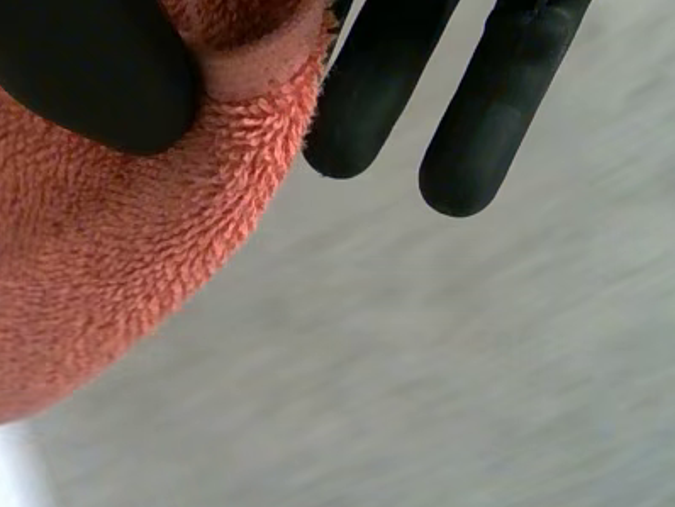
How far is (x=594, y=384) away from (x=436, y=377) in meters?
0.126

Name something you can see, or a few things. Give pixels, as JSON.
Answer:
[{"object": "towel", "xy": [27, 251]}]

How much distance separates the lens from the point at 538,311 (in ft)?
1.874

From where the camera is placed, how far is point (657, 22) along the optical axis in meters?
0.546

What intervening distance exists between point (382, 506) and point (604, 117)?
368 millimetres

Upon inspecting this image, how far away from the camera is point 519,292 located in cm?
56.9

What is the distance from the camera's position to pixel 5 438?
1.770ft

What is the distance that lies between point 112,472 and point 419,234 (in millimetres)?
336

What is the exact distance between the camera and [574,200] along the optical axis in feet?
1.841

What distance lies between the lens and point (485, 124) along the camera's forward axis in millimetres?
122

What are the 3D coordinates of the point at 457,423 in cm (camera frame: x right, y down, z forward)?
(9.7, 13.9, 58.1)

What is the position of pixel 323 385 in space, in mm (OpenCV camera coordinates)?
(-14, 110, 576)

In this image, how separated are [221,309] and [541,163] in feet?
0.948

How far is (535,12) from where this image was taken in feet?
0.388

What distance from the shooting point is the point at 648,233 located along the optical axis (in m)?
0.565
